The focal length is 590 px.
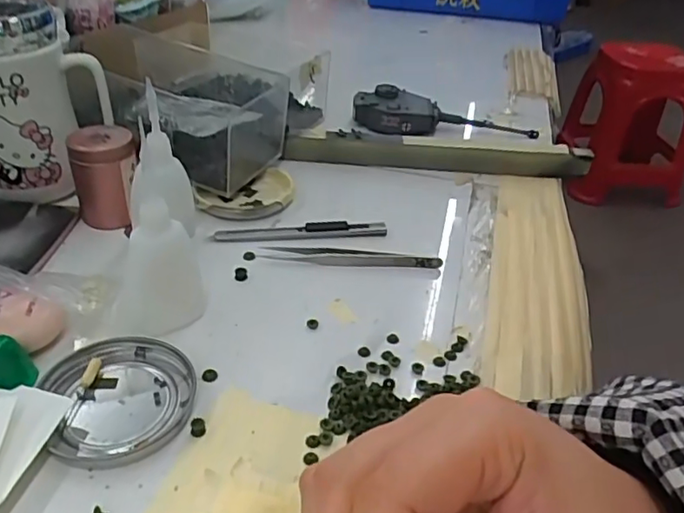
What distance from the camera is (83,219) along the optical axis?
1.443ft

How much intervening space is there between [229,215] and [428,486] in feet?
1.101

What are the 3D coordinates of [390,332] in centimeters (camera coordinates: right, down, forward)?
(3.0, 4.7, 36.5)

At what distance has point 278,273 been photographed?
0.408 meters

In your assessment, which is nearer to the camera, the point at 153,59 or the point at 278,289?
the point at 278,289

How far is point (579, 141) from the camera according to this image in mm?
2423

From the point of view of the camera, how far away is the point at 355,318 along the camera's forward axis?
1.225 ft

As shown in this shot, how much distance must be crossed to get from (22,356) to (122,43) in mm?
366

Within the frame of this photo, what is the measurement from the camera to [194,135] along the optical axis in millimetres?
464

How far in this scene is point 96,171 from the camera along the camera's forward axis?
16.26 inches

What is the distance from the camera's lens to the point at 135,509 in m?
0.260

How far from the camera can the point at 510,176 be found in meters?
0.543

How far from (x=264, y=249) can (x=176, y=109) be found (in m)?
0.160

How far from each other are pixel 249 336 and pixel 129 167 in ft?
0.534

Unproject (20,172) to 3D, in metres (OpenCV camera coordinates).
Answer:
(-0.237, -0.062, 0.433)

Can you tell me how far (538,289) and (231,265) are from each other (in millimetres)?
206

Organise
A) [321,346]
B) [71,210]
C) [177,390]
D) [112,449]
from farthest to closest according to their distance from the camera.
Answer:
[71,210]
[321,346]
[177,390]
[112,449]

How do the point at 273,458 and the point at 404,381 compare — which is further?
the point at 404,381

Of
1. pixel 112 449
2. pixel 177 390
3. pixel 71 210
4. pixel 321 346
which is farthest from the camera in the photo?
pixel 71 210

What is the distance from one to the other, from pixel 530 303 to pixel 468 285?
0.043 m

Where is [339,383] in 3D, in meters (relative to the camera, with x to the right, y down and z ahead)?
(-0.001, 0.070, 0.324)

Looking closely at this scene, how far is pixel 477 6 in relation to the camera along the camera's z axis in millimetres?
1037

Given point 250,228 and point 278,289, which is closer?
point 278,289
